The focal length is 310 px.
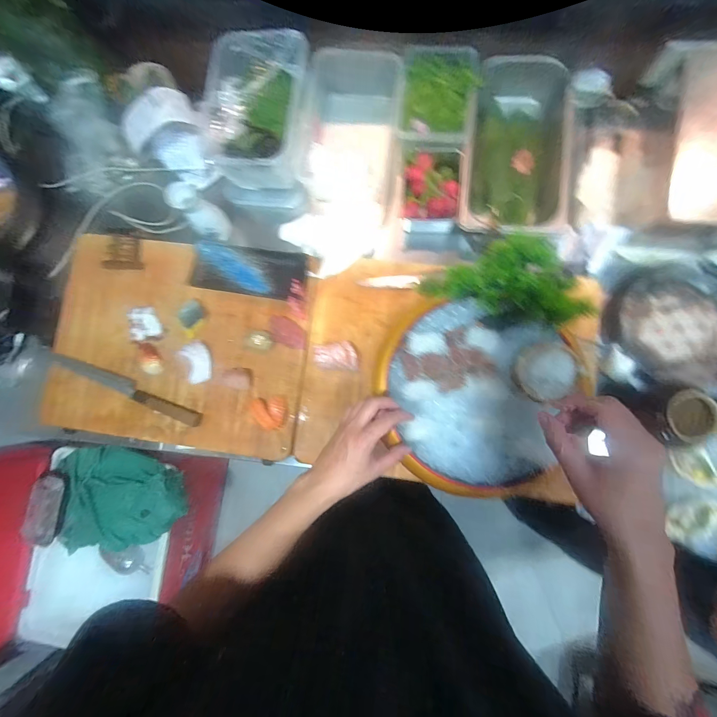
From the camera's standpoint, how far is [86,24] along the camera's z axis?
507 millimetres

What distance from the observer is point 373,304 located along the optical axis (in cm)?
55.7

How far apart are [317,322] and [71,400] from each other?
48.5 centimetres

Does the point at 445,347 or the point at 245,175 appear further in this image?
the point at 245,175

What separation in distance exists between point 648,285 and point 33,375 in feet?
4.137

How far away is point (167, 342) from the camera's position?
579 mm

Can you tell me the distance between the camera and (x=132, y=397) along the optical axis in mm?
577

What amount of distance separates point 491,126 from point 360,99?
0.868 feet

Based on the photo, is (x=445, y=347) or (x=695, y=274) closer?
(x=445, y=347)

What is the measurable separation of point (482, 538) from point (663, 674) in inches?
49.59

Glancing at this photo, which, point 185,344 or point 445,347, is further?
point 185,344

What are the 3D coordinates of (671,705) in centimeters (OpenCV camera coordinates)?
(25.1, 27.9, 25.0)

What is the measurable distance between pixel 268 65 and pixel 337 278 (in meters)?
0.400

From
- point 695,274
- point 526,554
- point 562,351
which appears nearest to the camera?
point 562,351

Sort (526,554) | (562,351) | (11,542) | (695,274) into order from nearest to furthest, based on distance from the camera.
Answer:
(562,351), (695,274), (11,542), (526,554)

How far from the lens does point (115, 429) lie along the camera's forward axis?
0.581 m

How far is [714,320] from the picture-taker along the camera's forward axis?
0.535 m

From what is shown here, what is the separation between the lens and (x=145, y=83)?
0.612m

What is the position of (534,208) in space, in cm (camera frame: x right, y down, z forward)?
(32.0, -27.3, 56.6)

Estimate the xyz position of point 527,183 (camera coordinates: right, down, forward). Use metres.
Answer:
(0.311, -0.323, 0.573)

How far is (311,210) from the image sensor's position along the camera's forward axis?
0.626 metres

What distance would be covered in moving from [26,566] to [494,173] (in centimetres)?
175.2

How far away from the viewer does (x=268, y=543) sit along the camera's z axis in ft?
1.201
